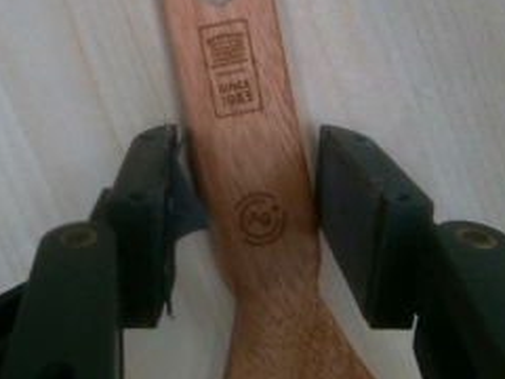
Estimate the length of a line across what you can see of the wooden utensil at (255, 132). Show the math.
True size ≈ 2.5 cm
Endpoints: (190, 149), (298, 122)
Apparent size = √((298 - 190)² + (149 - 122)²) = 111 px
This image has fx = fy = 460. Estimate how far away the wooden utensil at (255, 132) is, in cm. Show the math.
Depth = focal length · true size / apparent size = 460 · 2.5 / 111 = 10.4 cm
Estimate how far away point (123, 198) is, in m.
0.07
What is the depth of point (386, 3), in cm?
10.7
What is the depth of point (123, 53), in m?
0.11
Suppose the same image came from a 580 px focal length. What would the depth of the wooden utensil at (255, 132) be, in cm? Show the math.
Depth = focal length · true size / apparent size = 580 · 2.5 / 111 = 13.1 cm
